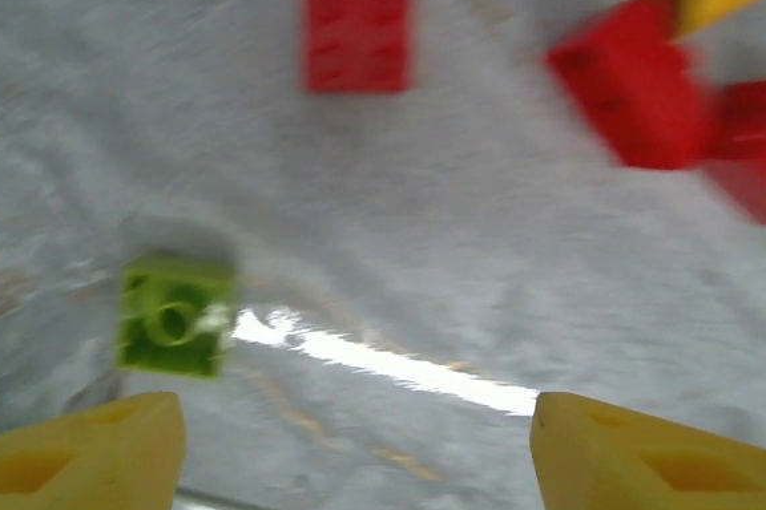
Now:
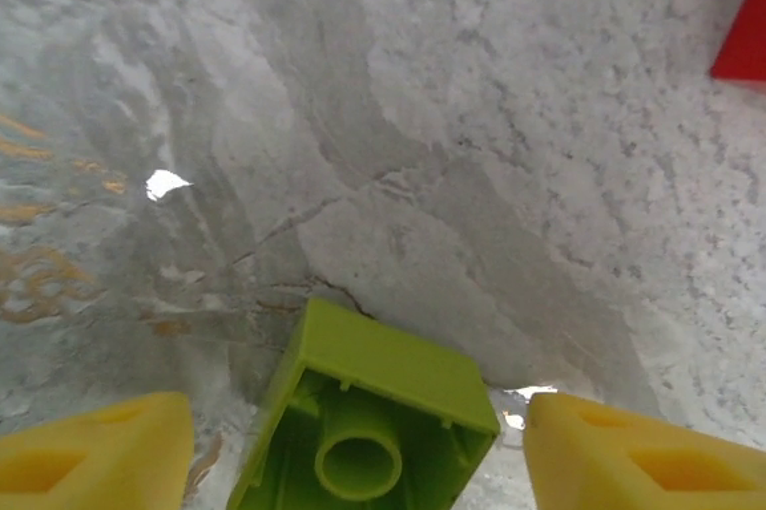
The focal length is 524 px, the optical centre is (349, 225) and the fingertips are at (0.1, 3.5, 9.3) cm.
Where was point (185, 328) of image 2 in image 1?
[90, 294]
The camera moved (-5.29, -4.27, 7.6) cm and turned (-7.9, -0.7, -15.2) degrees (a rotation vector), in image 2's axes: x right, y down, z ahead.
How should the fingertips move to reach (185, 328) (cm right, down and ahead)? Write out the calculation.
In image 1: (90, 294)
Lens distortion: small
With the camera's turn undone = (90, 294) rotated by (7.9, 0.7, 15.2) degrees = (98, 153)
Disparity in y = 153 − 328 = -175 px
Pixels from centre = 153 − 225 = -72 px
Depth = (focal length × move down − pixels from centre × move ahead) ÷ disparity = (524 × (-4.27) − (-72) × 7.6) ÷ (-175) = (-2237.48 − (-547.2)) ÷ (-175) = -1690.28 ÷ (-175) = 9.7 cm
Right of the camera = (x − centre x) × depth ÷ focal length = (185 − 349) × 9.7 ÷ 524 = -3.0 cm
Down from the camera = (y − centre y) × depth ÷ focal length = (328 − 225) × 9.7 ÷ 524 = 1.9 cm
Offset = (right, down, depth) − fingertips = (-3.0, 1.9, 9.7) − (0.1, 3.5, 9.3) = (-3.1, -1.6, 0.4) cm
Between the fingers? maybe
